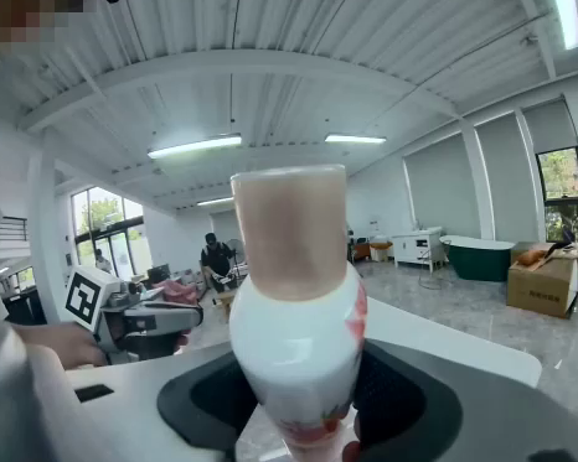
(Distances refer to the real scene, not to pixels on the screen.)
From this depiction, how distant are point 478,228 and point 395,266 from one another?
6.408ft

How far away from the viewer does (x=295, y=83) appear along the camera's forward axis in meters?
1.75

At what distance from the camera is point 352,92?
194.9cm

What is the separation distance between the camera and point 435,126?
100.70 inches

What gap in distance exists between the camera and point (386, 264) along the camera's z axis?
4.21 meters

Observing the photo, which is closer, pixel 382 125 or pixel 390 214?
pixel 382 125

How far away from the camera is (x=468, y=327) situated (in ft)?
4.07

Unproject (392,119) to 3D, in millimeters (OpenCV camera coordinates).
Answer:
(1691, -1921, 2636)

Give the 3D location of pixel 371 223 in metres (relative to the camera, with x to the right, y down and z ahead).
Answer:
(2.281, -0.225, 4.890)

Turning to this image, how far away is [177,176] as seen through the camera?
3329 millimetres

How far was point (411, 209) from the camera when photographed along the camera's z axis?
3.72 metres

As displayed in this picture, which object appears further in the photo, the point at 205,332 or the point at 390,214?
the point at 390,214

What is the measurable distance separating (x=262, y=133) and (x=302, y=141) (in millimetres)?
801

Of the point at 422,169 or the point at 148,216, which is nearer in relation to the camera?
the point at 422,169

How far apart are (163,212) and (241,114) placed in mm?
3796

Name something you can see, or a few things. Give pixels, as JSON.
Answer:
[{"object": "white bottle", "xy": [293, 331]}]

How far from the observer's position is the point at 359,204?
17.226 feet

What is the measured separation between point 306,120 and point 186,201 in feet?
11.96
